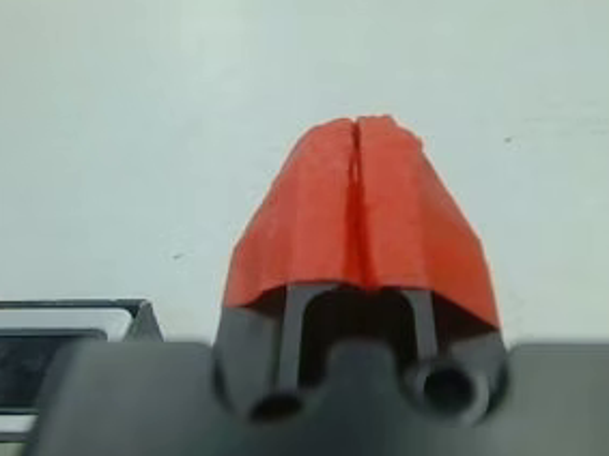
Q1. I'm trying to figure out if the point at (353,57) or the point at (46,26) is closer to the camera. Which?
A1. The point at (353,57)

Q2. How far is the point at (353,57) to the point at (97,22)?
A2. Approx. 21.1 cm

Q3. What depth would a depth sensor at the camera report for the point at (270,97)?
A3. Approx. 34.3 cm

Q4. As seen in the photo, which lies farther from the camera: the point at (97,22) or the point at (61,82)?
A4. The point at (97,22)

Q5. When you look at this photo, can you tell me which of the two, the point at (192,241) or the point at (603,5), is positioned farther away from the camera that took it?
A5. The point at (603,5)

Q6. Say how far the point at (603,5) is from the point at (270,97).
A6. Approx. 22.4 cm

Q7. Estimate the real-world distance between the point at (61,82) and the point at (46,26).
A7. Approx. 11.0 cm

